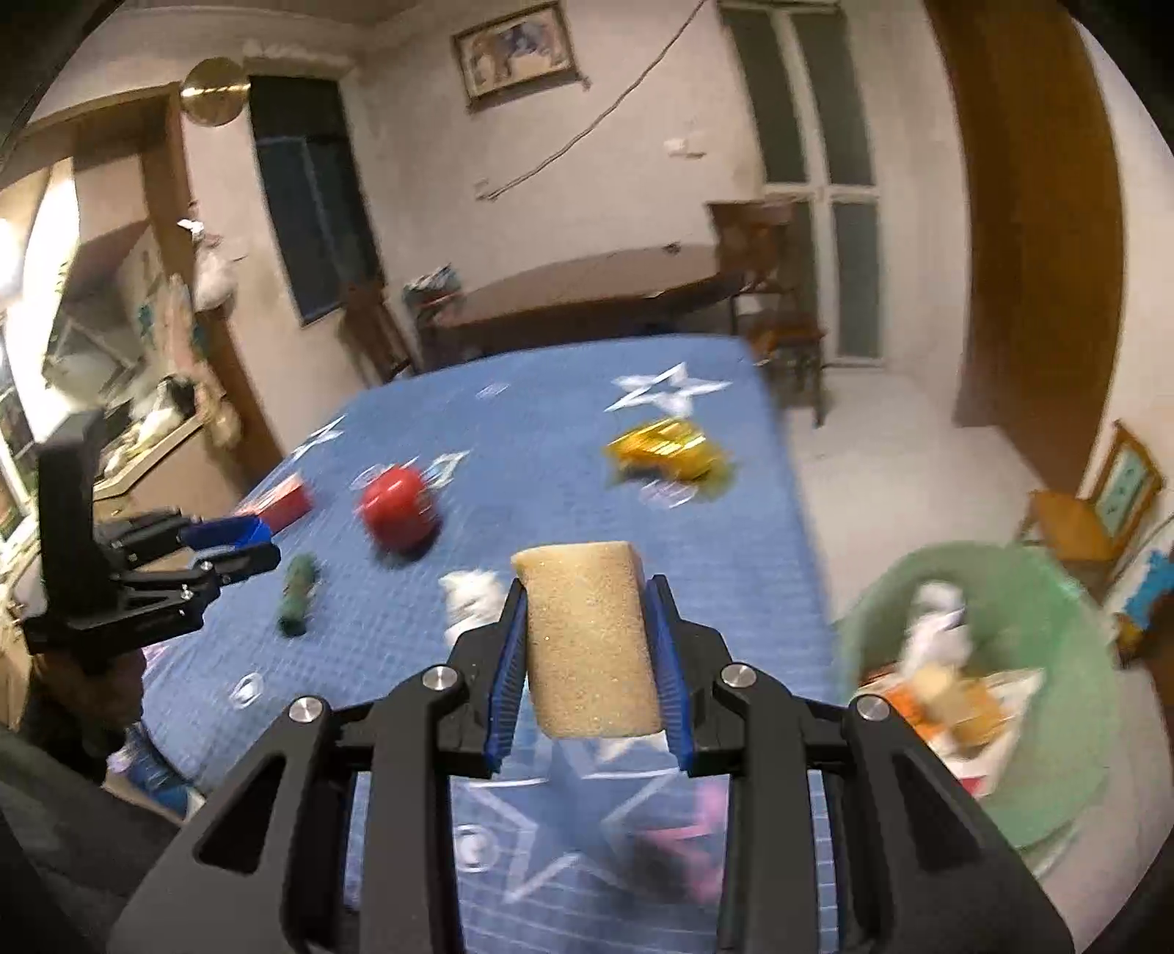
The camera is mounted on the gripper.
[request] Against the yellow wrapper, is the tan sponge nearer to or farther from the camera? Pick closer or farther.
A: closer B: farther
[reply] A: closer
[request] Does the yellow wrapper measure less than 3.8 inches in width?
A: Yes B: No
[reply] A: Yes
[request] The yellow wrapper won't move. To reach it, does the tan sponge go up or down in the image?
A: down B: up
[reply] B: up
